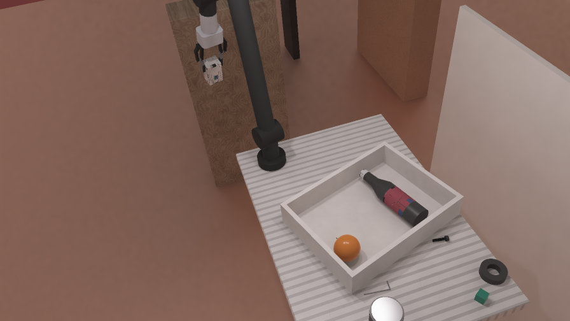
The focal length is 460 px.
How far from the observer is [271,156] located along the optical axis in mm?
1462

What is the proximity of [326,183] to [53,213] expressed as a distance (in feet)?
6.005

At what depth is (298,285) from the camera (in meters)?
1.178

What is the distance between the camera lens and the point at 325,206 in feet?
4.444

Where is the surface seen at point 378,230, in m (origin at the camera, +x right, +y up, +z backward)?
(0.259, -0.195, -1.274)

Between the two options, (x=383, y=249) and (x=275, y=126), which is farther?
(x=275, y=126)

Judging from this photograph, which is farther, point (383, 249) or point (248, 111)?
point (248, 111)

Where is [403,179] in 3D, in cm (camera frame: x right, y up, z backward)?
(36.1, -5.7, -140.6)

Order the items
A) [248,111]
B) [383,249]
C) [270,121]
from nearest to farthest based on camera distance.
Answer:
1. [383,249]
2. [270,121]
3. [248,111]

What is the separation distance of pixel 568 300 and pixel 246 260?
1310mm

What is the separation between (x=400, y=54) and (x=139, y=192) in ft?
5.721

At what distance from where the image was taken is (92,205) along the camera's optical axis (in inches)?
99.51

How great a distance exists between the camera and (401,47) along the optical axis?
109.18 inches

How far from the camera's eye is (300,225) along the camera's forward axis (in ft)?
4.021

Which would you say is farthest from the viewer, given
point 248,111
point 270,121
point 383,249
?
point 248,111

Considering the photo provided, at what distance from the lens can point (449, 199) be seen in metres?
1.278

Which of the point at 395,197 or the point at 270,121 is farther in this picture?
the point at 270,121

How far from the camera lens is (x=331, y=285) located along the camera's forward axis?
1.169 m

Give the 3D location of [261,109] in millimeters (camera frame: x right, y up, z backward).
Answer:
(-70, 149, -1350)

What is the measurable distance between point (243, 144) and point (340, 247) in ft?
4.311

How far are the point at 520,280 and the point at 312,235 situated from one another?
0.840 metres

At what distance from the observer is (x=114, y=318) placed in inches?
79.52

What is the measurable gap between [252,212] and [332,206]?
3.569ft
